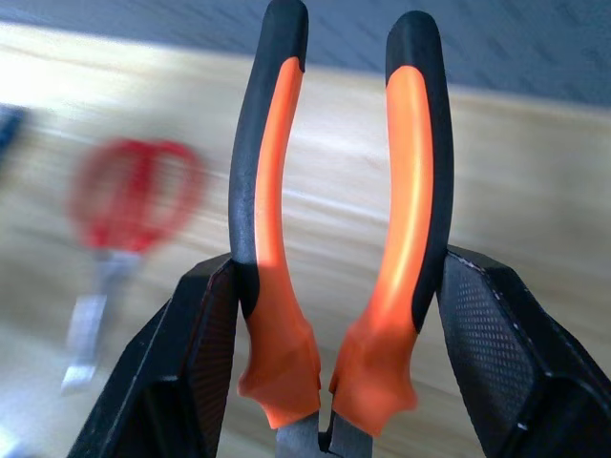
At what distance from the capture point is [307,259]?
208 mm

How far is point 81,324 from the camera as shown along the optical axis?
0.220 m

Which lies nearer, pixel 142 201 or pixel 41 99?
pixel 142 201

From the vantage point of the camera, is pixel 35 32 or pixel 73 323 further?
pixel 35 32

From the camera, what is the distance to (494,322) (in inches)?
2.72

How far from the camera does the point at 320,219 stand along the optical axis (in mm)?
214

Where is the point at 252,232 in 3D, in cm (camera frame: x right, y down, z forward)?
(-1.1, 0.1, 8.8)

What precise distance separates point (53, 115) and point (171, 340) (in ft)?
0.963

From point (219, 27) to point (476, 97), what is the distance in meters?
0.188

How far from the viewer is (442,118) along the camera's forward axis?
0.090m

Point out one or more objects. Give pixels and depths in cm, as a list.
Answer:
- pliers (409,210): 8.6 cm

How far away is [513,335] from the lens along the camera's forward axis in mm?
64

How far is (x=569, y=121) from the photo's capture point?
0.665 ft

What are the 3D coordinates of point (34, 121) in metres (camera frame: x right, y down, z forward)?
(-0.201, -0.081, 0.285)

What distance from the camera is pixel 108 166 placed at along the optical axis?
10.04 inches

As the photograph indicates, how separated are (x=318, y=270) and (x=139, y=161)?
0.142 meters

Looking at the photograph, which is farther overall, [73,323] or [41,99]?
[41,99]

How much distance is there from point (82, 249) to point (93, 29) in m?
0.193
